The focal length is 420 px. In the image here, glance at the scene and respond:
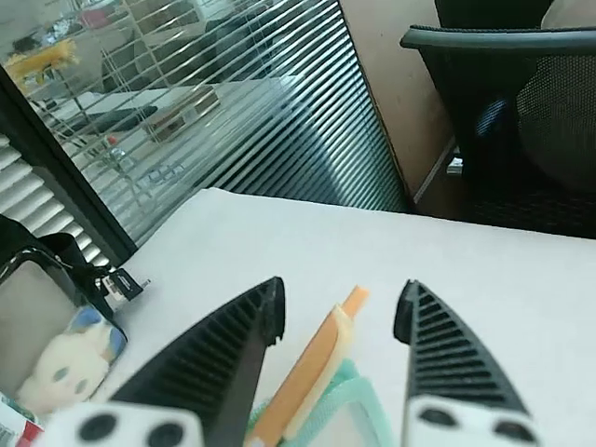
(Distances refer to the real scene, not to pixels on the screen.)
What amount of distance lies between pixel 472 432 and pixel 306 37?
1.048 metres

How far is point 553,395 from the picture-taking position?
1.074 ft

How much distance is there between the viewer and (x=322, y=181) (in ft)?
3.689

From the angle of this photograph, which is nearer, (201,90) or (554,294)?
(554,294)

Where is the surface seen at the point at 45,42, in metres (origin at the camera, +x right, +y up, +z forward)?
(-0.384, 0.266, 0.615)

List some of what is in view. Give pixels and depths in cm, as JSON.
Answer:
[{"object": "black chair", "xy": [503, 103], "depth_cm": 55.8}]

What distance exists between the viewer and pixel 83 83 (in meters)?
0.667

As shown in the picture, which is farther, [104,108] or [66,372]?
[104,108]

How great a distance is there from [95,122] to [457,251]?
596 mm

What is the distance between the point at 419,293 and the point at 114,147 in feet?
2.348

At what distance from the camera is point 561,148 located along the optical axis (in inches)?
21.42

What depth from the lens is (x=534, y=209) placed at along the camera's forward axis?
662 millimetres

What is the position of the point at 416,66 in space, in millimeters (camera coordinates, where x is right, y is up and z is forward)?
(317, 456, 1221)

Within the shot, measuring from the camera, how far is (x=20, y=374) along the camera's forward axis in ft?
1.373

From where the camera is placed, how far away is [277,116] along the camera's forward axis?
0.983 m

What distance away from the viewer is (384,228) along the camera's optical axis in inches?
20.88

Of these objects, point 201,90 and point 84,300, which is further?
point 201,90

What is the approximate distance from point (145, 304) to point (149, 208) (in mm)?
259
